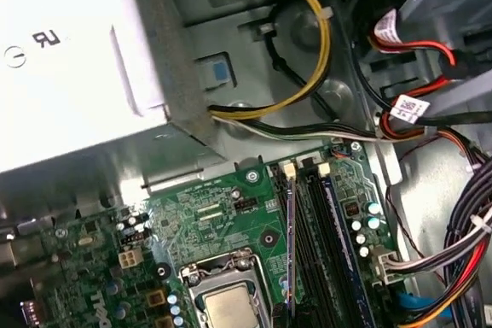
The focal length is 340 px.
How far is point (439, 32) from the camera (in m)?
0.213
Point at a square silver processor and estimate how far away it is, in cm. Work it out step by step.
Pixel: (232, 312)
Edges: (208, 319), (253, 305)
Size in pixels = √((253 - 208)² + (319 - 305)²) = 47 px
Real size ≈ 3.1 cm
Depth = focal length · real size / size in pixels = 340 · 3.1 / 47 = 22.4 cm
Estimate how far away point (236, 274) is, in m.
0.224
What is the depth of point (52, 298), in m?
0.225
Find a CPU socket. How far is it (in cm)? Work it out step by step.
Pixel: (226, 286)
Edges: (195, 308), (266, 287)
Size in pixels = √((266 - 195)² + (308 - 287)²) = 74 px
Real size ≈ 4.9 cm
Depth = focal length · real size / size in pixels = 340 · 4.9 / 74 = 22.5 cm
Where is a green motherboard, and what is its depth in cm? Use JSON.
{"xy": [131, 299], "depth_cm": 22.6}
